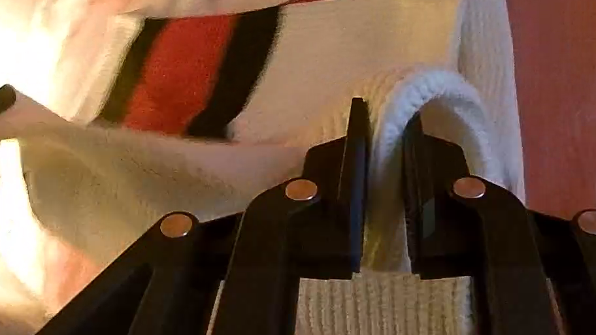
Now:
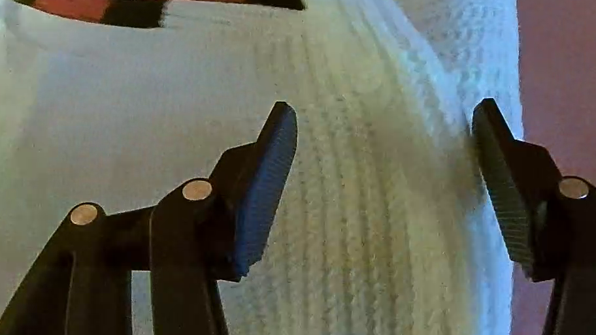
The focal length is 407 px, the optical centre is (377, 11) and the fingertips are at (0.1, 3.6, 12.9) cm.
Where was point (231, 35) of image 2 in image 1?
[333, 20]
